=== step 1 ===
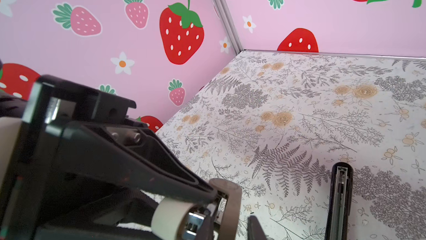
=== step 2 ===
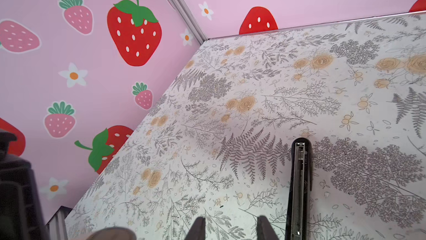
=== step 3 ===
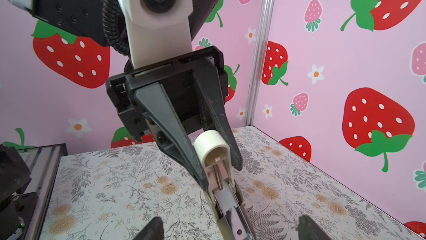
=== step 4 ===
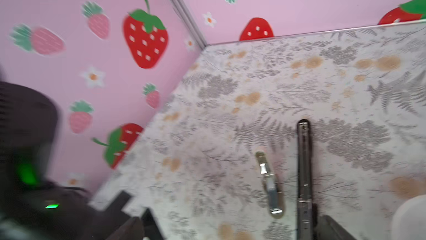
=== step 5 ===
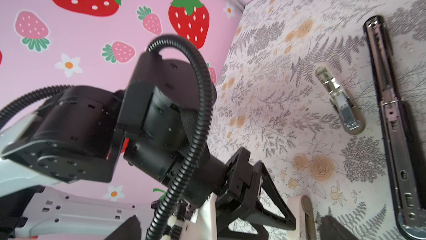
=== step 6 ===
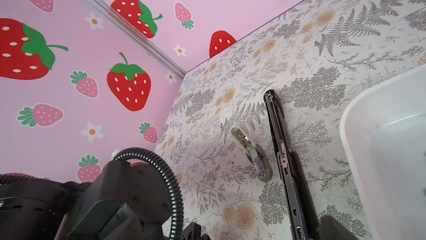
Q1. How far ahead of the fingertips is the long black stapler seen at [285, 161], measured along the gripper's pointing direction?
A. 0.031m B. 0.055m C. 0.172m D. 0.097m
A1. C.

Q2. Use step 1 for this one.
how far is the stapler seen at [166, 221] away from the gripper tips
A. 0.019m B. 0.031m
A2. B.

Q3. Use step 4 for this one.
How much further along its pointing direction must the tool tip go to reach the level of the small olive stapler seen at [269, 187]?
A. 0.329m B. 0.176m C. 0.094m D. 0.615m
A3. B.

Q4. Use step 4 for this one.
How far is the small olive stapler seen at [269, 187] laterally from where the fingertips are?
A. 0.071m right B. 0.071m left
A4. A.

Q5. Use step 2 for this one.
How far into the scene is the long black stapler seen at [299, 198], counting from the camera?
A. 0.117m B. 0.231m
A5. B.

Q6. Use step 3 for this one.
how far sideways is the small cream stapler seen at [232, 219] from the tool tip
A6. 0.003m right

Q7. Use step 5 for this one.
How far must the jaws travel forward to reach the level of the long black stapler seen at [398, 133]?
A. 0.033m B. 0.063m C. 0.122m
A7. C.

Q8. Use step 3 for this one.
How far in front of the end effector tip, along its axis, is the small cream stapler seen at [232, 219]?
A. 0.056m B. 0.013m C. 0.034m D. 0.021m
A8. C.

